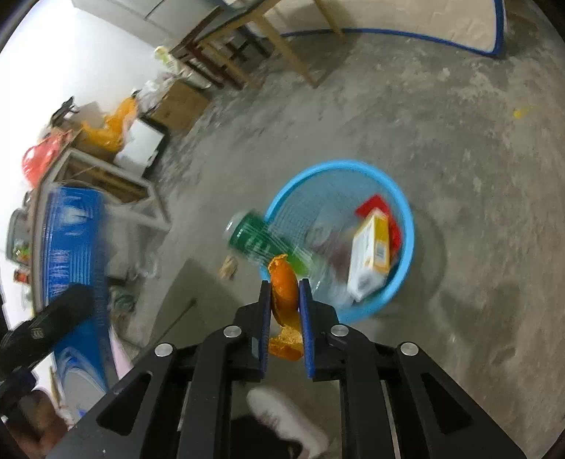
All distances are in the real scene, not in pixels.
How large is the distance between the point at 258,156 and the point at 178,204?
20.19 inches

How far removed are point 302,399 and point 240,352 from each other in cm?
54.5

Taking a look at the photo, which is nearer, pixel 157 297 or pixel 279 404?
pixel 279 404

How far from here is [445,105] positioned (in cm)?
43.7

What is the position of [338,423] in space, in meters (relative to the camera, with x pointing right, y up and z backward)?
(0.133, -0.470, -0.382)

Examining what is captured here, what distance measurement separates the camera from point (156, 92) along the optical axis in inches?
39.61

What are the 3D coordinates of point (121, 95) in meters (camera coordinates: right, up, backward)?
(-1.406, 1.179, -1.320)

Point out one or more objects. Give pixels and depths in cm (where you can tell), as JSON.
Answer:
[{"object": "orange peel", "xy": [285, 285]}, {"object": "basket", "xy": [409, 226], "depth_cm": 24.7}]

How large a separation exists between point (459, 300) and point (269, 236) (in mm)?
400

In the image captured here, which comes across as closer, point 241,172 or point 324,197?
point 324,197

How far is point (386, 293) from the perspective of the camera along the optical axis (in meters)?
0.25

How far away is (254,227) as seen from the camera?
318 millimetres

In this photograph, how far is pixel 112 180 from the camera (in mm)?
1244

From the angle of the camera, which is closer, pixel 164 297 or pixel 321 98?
pixel 321 98

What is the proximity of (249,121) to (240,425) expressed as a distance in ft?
3.46

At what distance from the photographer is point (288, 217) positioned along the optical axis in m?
0.40

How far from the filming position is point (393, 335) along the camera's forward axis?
1.307 feet

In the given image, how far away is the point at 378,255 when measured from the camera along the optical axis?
0.29 m
